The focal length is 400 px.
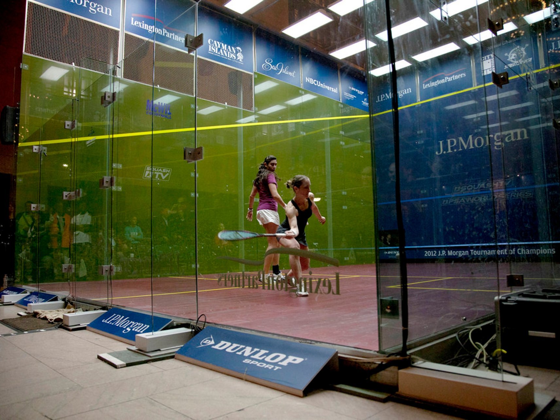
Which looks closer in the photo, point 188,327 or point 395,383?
point 395,383

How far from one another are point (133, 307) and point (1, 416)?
183cm

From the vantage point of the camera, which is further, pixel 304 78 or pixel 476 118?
pixel 304 78

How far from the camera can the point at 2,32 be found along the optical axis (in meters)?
7.33

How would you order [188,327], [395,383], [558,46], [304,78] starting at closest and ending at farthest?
1. [395,383]
2. [188,327]
3. [558,46]
4. [304,78]

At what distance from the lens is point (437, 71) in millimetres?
2127

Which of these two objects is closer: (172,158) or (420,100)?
(420,100)

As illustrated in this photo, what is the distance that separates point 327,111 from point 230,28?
2.70m

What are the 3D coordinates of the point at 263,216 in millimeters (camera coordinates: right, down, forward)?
(-189, 70, 4413)

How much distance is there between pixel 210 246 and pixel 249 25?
4.53 metres

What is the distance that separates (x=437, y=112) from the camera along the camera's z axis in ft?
7.00

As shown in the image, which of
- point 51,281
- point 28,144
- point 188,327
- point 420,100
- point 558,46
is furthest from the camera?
point 28,144

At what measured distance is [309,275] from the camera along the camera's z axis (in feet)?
13.1

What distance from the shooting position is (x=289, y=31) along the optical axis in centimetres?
760

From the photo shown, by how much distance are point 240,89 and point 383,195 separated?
599 cm

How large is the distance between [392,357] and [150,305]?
229 centimetres

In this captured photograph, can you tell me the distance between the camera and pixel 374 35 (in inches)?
68.6

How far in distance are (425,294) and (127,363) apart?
1.57 meters

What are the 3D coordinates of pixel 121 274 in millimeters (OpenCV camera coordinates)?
(-1490, 604, 3705)

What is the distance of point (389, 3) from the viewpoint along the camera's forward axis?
5.68 feet

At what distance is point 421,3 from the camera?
1918 millimetres

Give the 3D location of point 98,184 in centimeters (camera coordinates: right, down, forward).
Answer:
(-171, -24, 371)

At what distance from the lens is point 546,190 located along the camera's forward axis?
298 cm
